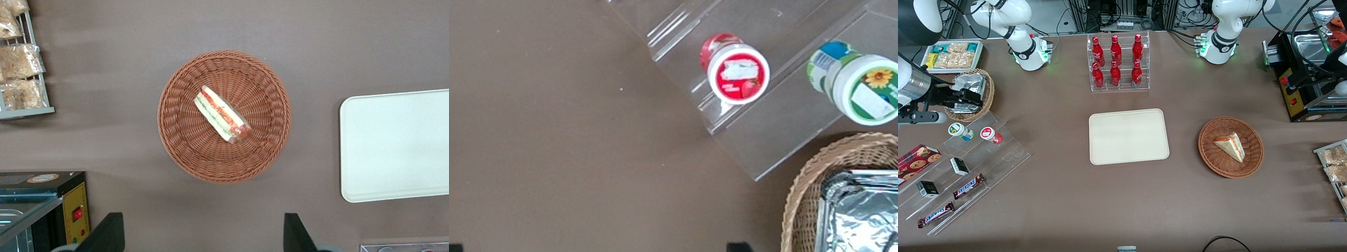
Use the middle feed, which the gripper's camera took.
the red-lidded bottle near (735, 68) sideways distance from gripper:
right by 10.7 centimeters
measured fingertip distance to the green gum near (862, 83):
27.6 centimeters
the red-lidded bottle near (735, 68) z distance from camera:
40.3 centimeters
